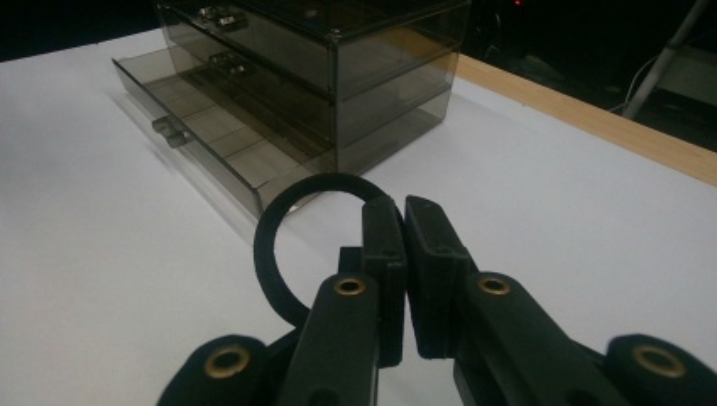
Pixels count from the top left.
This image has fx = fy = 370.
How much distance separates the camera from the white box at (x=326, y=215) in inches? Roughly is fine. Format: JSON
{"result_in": null}
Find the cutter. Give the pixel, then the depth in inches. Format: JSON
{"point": null, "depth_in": null}
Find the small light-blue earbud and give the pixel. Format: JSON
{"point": null}
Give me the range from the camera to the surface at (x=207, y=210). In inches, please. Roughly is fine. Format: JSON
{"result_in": 10}
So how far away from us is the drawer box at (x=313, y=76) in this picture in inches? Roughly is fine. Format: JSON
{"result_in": 9}
